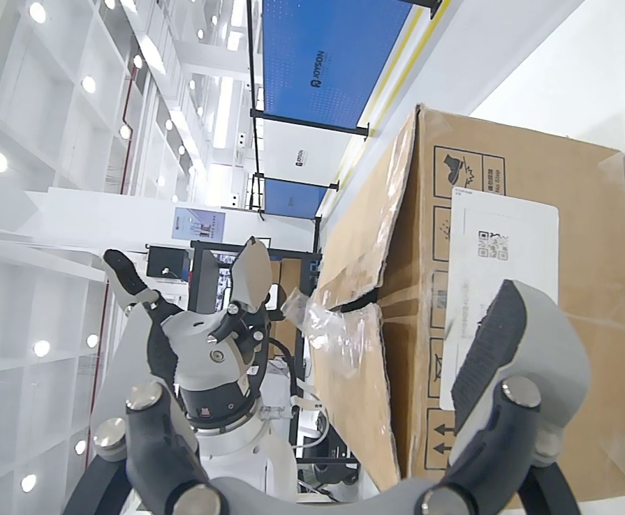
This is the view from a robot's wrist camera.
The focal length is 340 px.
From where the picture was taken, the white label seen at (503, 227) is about 7.7 inches away.
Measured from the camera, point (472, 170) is 7.8 inches away.
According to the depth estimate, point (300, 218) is 151.7 inches from the camera.
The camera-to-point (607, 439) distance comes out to 7.2 inches.
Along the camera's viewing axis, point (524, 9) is 41.0 inches out.
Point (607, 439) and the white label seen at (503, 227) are 5.7 inches apart.
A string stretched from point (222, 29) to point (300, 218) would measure 146.1 inches.
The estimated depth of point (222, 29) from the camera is 210.0 inches.
